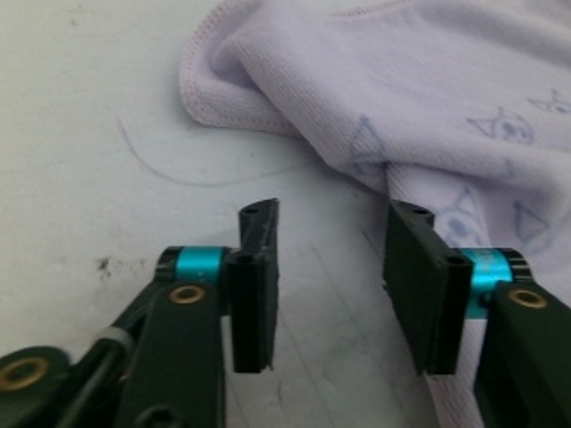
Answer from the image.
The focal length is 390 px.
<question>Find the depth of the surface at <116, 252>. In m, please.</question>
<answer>0.11 m.</answer>
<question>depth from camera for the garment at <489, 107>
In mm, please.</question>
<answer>180 mm.</answer>
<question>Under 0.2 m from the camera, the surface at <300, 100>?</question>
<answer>Yes.</answer>
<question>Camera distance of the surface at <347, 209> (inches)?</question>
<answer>5 in.</answer>
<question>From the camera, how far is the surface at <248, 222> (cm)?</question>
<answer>9 cm.</answer>
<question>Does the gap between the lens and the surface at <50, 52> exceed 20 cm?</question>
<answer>No.</answer>
